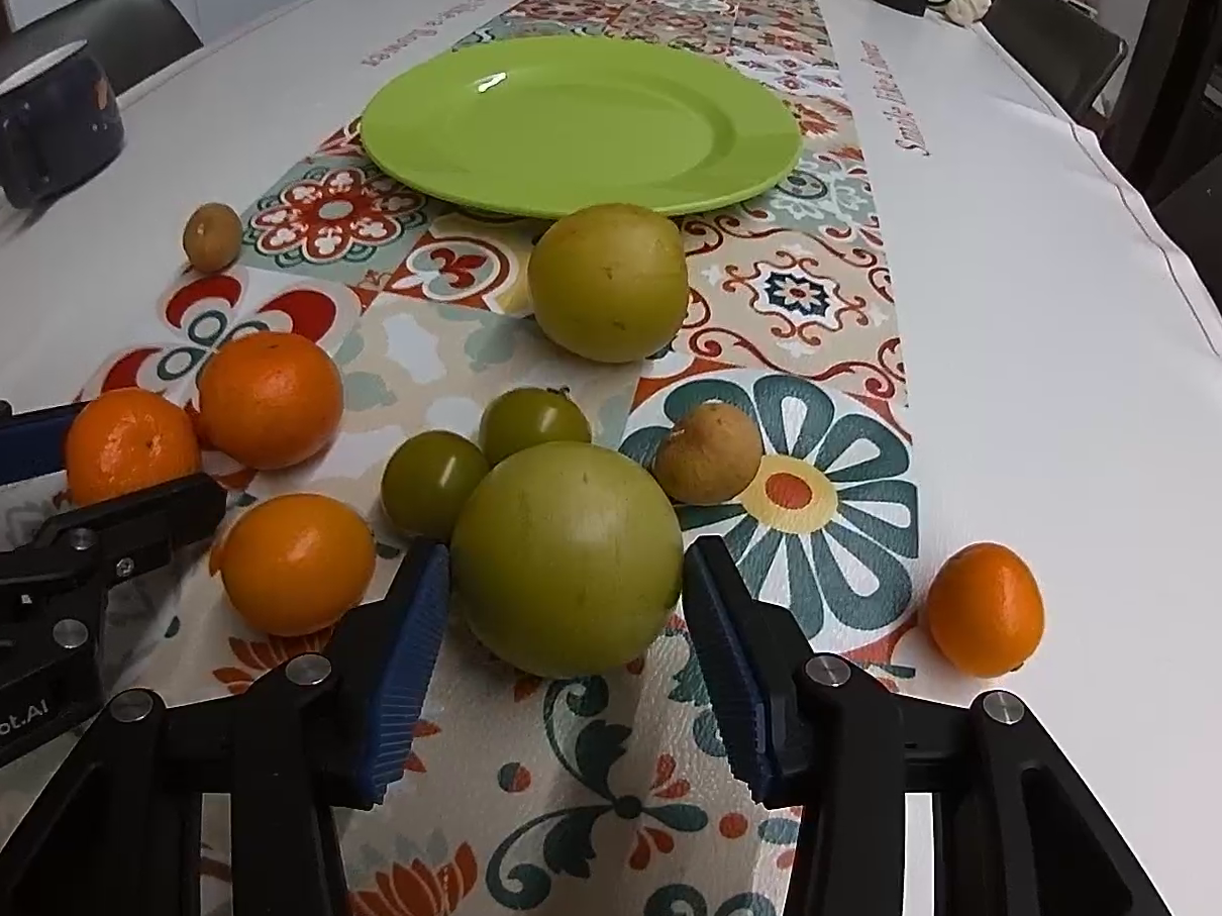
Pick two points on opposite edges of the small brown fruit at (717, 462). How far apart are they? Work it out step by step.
Actual size: about 2.4 cm
Endpoints: (674, 426), (746, 487)
Size in pixels = sqrt((746 - 674)^2 + (487 - 426)^2) = 94 px
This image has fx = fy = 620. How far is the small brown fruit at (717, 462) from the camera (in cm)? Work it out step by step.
Distance = focal length * actual size / size in pixels = 620 * 2.4 / 94 = 15.8 cm
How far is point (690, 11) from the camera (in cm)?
50.5
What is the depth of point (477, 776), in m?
0.117
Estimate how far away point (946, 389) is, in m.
0.196
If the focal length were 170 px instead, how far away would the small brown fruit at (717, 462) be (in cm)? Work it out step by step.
Distance = focal length * actual size / size in pixels = 170 * 2.4 / 94 = 4.3 cm
